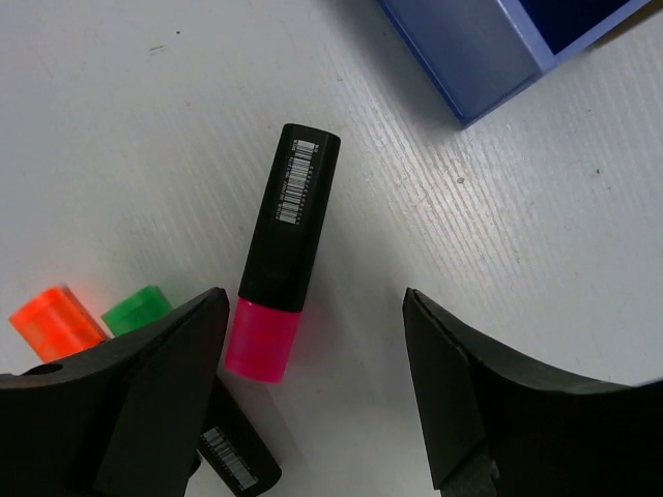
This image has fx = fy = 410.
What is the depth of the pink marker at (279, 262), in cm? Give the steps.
True span ≈ 10.4 cm
Edge pixels: (251, 377), (313, 129)
Span in pixels = √((313 − 251)² + (377 − 129)²) = 256 px
Distance = focal length × true span ÷ span in pixels = 410 × 10.4 ÷ 256 = 16.7 cm
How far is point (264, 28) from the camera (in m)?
0.17
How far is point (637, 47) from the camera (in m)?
0.16
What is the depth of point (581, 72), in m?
0.16
